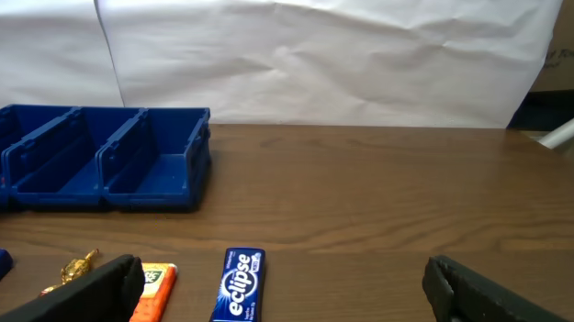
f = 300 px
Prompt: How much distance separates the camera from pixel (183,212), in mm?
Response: about 376 mm

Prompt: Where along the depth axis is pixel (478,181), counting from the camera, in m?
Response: about 0.464 m

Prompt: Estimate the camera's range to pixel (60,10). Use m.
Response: about 0.501 m

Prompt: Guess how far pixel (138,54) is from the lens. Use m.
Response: about 0.541 m

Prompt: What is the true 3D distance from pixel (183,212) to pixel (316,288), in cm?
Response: about 19.1 cm

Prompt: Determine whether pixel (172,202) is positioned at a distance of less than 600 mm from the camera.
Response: yes

